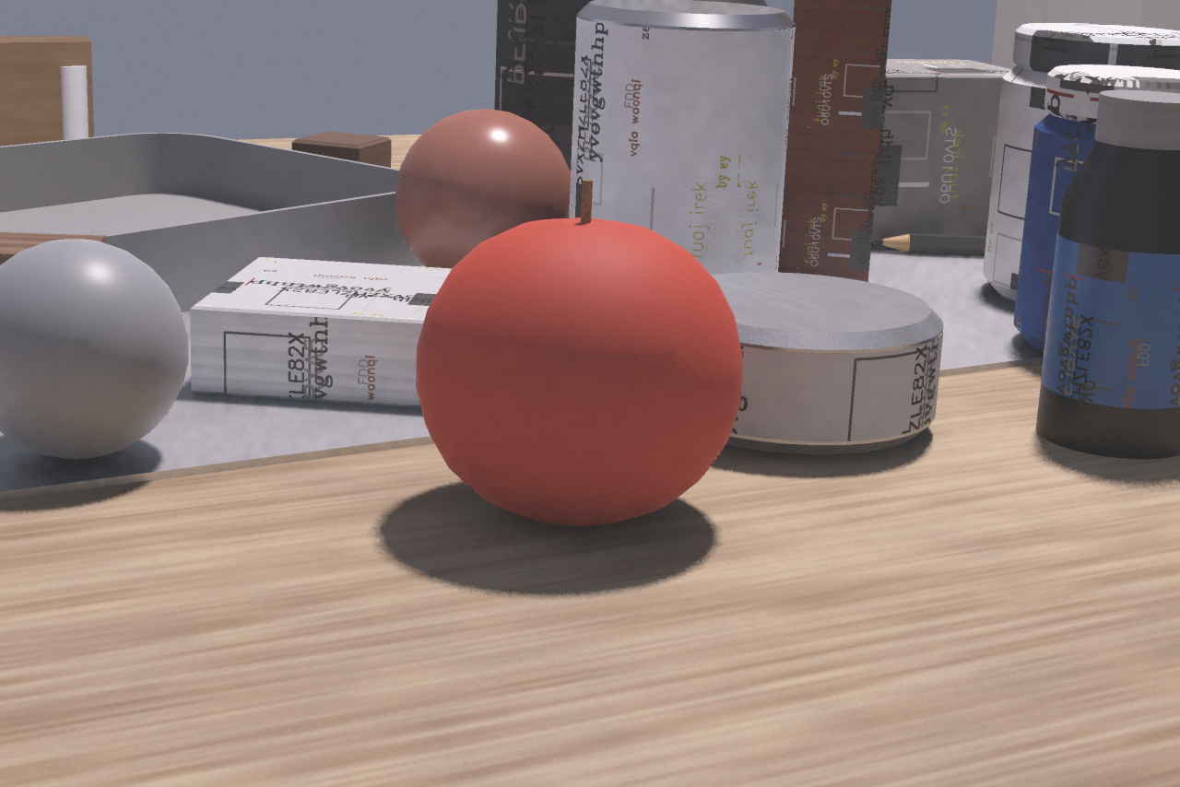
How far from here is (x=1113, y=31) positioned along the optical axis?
0.699m

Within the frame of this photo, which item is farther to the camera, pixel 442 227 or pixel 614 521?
pixel 442 227

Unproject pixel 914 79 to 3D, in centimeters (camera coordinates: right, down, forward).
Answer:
(13.8, -13.3, 79.0)

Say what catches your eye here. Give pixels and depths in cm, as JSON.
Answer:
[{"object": "can", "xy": [686, 123], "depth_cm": 60.5}, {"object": "box", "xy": [313, 332], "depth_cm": 54.0}]

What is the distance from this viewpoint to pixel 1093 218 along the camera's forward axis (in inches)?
20.48

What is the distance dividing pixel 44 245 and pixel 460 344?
0.119 m

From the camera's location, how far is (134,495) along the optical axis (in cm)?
46.6

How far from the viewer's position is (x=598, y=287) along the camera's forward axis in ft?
1.388

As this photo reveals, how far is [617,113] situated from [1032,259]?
151mm

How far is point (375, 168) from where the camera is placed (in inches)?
30.52

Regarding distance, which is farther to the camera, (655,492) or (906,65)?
(906,65)

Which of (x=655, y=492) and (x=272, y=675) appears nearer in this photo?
(x=272, y=675)

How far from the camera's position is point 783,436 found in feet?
1.673

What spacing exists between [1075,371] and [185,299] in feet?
0.988

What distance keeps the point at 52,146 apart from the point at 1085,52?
43.1cm

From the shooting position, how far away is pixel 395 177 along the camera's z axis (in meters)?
0.769

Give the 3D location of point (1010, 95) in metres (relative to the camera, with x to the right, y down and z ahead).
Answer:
(0.159, -0.112, 0.702)

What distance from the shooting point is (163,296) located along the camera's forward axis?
0.474 metres
